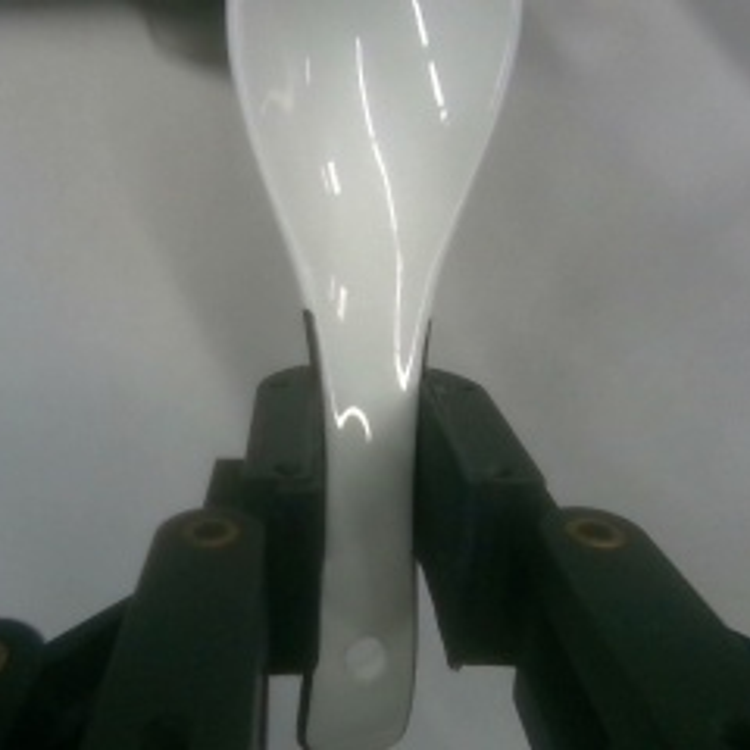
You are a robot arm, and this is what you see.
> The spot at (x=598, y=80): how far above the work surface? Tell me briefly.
It's 0mm up.
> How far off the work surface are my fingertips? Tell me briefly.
I'd estimate 41mm.
